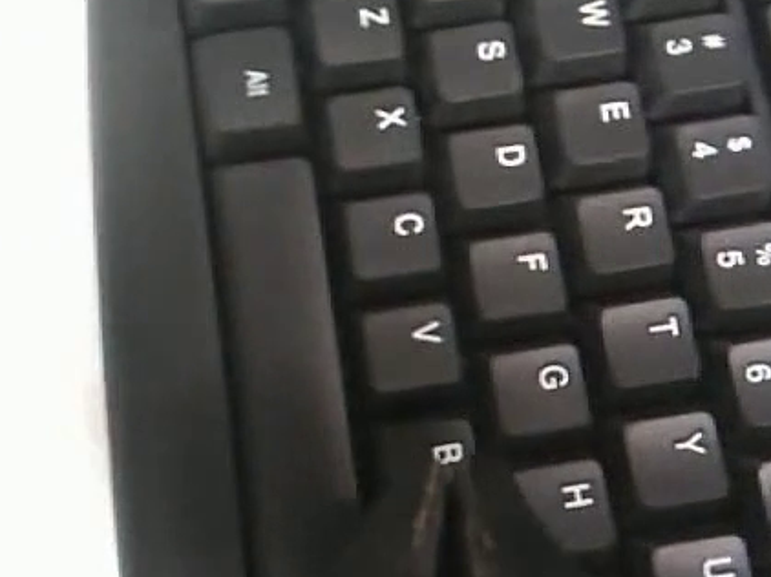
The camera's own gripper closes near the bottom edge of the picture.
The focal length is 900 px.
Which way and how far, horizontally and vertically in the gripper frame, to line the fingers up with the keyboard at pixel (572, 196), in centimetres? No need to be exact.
right by 2 centimetres; up by 4 centimetres
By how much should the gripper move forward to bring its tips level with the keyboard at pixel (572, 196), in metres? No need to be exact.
0.04 metres
